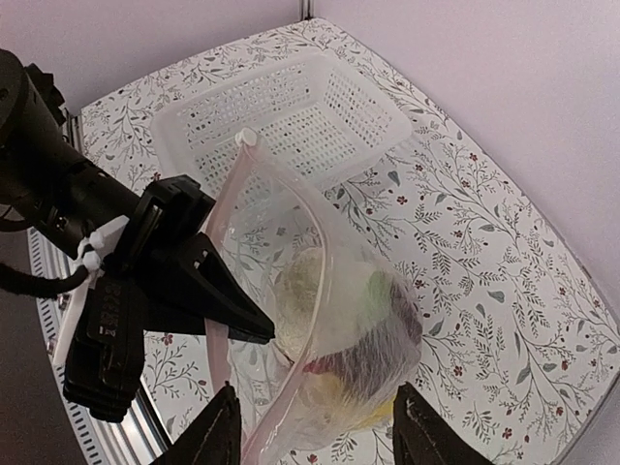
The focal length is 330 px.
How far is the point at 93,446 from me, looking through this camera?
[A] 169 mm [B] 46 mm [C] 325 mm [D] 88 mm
[C]
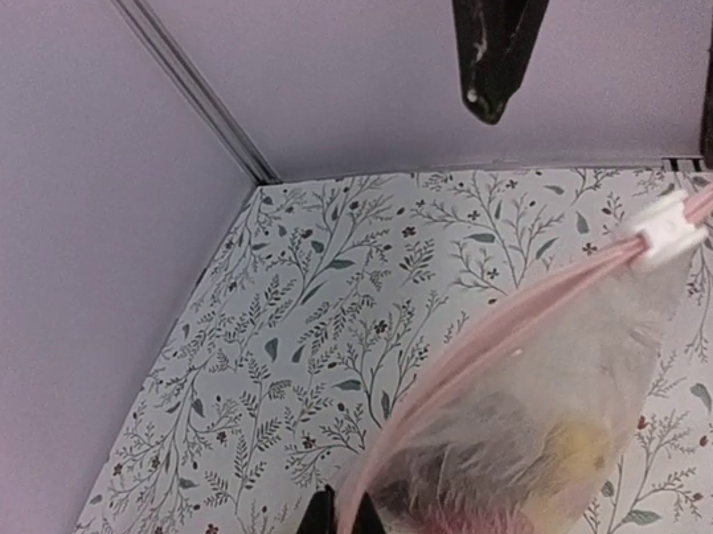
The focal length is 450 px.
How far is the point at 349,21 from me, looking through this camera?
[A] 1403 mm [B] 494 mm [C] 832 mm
[B]
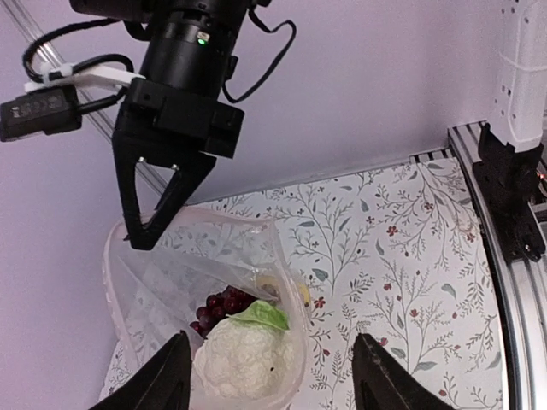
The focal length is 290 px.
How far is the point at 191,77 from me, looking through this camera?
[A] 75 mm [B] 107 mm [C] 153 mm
[C]
